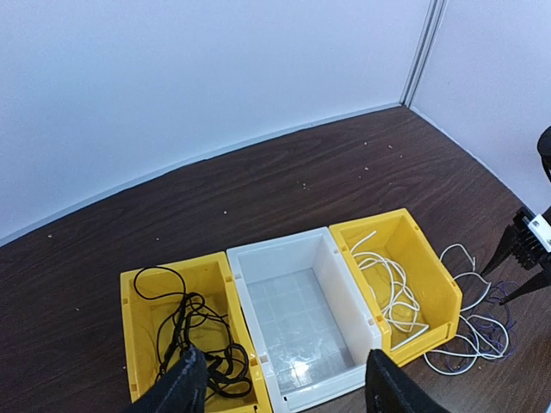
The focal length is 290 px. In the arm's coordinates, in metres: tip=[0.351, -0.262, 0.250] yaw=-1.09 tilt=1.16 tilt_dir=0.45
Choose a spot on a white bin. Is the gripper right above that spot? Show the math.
White bin: pixel (311, 323)
Spot straight below the gripper: (270, 406)
Error right in the image ≈ 0.049 m
Error up in the image ≈ 0.107 m
Image right, in the arm's axes = (cos(yaw), sin(yaw)) = (cos(-1.09), sin(-1.09)) = (0.462, -0.887)
Image up, in the arm's axes = (-sin(yaw), cos(yaw)) = (0.887, 0.462)
Move = error right × image right + error up × image up = 0.049 × (0.462, -0.887) + 0.107 × (0.887, 0.462) = (0.118, 0.006) m
Target = tip + move = (0.351, -0.262) + (0.118, 0.006) = (0.469, -0.256) m
Distance to move = √(0.118² + 0.006²) = 0.118 m
Lined up (within 0.02 m)? 0.118 ≥ 0.02, so no
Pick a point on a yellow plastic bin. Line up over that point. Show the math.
Yellow plastic bin: pixel (399, 240)
Spot straight below the gripper: (270, 406)
Error right in the image ≈ 0.170 m
Error up in the image ≈ 0.208 m
Image right, in the arm's axes = (cos(yaw), sin(yaw)) = (cos(-1.09), sin(-1.09)) = (0.462, -0.887)
Image up, in the arm's axes = (-sin(yaw), cos(yaw)) = (0.887, 0.462)
Move = error right × image right + error up × image up = 0.170 × (0.462, -0.887) + 0.208 × (0.887, 0.462) = (0.263, -0.055) m
Target = tip + move = (0.351, -0.262) + (0.263, -0.055) = (0.614, -0.317) m
Distance to move = √(0.263² + (-0.055)²) = 0.269 m
Lined up before moving (within 0.02 m)? 0.269 ≥ 0.02, so no
